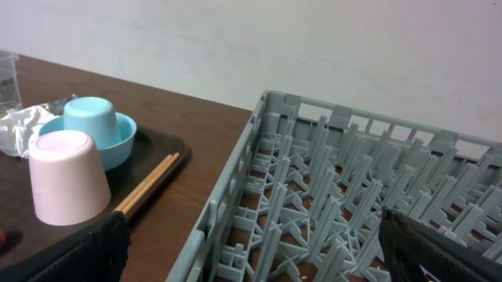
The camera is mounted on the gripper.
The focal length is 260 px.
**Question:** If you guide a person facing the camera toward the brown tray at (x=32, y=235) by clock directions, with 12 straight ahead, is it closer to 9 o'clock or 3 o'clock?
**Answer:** 3 o'clock.

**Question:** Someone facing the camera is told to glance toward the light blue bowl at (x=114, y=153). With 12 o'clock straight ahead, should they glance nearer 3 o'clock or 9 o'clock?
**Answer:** 3 o'clock.

